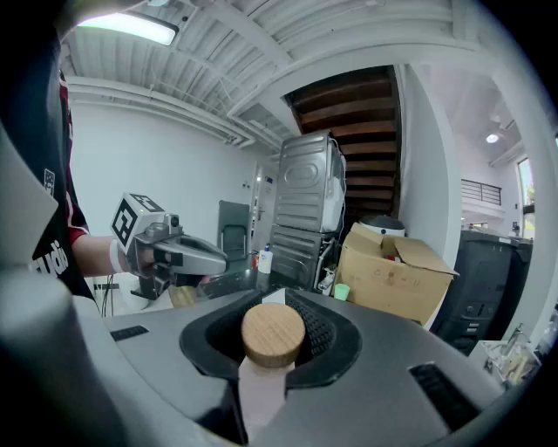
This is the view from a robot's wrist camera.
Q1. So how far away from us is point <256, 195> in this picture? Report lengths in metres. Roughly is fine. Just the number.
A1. 2.9

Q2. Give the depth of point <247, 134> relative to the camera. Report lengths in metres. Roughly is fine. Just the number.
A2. 2.0

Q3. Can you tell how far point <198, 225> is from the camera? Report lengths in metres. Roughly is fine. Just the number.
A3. 2.0

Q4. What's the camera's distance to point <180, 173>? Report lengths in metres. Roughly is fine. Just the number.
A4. 1.7

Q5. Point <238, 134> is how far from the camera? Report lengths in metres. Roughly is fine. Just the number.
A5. 2.0

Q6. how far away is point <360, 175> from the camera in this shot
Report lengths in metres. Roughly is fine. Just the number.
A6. 1.9

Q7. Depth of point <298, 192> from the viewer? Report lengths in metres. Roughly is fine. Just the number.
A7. 1.1

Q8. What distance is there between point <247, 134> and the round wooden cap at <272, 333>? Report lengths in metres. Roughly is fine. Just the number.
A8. 2.6

